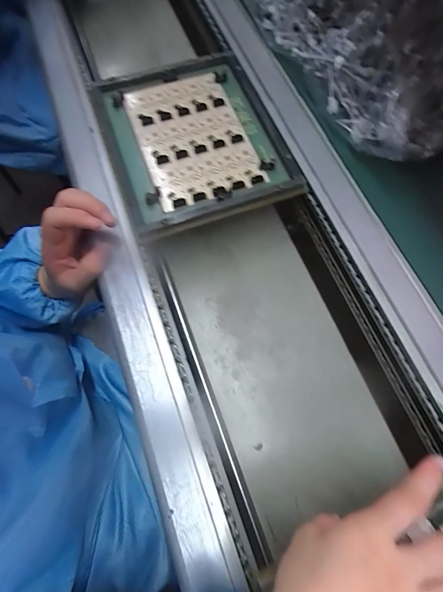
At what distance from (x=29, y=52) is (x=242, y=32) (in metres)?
0.48

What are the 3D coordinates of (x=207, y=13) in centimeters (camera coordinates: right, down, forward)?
(-2.2, -43.9, 47.1)

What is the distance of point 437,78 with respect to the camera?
1.123ft

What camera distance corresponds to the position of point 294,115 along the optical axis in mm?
394

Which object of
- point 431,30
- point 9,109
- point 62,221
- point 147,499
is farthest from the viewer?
point 9,109

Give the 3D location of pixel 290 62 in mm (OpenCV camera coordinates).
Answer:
(97, -330, 429)

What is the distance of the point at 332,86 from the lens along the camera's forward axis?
1.335 feet

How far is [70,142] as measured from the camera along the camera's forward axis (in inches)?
14.40

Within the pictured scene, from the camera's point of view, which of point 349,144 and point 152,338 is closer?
point 152,338

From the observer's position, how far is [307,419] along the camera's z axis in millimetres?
380

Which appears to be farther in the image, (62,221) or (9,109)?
(9,109)

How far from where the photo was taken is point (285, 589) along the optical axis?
17.5 centimetres

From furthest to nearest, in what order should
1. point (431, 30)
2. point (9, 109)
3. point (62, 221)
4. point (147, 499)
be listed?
point (9, 109)
point (147, 499)
point (431, 30)
point (62, 221)

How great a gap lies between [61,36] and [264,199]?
37.2 cm

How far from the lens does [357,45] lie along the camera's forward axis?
0.37 metres

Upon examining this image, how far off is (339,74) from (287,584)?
0.53 meters

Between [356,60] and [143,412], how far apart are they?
1.571 feet

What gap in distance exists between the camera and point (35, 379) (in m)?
0.28

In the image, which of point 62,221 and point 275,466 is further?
point 275,466

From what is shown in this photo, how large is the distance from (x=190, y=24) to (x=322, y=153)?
38.8 cm

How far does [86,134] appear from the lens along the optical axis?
37.3cm

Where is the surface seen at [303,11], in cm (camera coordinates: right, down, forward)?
(11.4, -39.3, 41.9)

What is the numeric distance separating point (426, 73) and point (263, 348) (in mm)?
369
